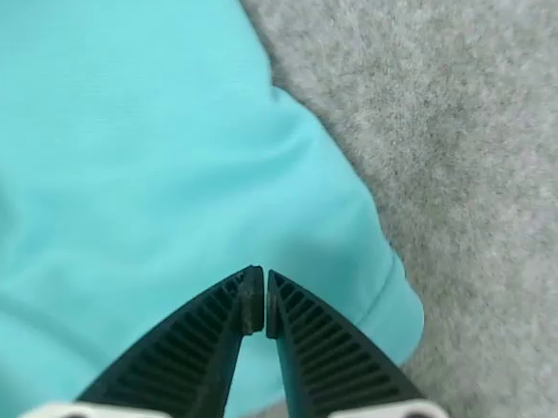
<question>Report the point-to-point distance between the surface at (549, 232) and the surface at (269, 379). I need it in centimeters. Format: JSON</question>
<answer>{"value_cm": 16.2}</answer>
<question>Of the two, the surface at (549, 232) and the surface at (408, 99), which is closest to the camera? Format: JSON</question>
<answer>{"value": "surface at (408, 99)"}</answer>
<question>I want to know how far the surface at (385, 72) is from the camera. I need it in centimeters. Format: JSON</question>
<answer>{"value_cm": 17.9}</answer>
